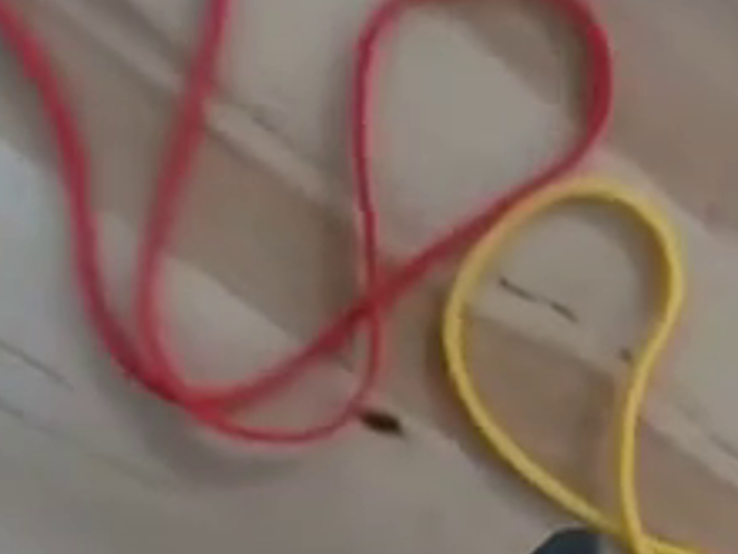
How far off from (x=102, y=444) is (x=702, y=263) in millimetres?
83

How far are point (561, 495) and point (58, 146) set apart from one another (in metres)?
0.078

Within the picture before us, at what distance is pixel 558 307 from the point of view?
0.487ft

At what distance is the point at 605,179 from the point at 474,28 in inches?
1.03

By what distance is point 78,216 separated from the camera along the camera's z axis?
0.148 meters

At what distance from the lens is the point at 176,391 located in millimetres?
148

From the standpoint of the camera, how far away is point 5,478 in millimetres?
149

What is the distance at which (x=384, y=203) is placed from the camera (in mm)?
148

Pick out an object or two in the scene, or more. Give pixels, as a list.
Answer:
- red rubber band (182, 139)
- yellow rubber band (649, 545)

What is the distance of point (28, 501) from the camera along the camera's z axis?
5.86 inches

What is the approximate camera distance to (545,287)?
149 mm

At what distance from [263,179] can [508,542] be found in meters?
0.058

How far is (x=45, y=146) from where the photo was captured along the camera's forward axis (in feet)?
0.487

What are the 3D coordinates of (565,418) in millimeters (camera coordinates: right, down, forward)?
(27, 19, 149)

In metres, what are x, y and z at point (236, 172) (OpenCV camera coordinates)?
(-0.016, -0.013, 0.148)
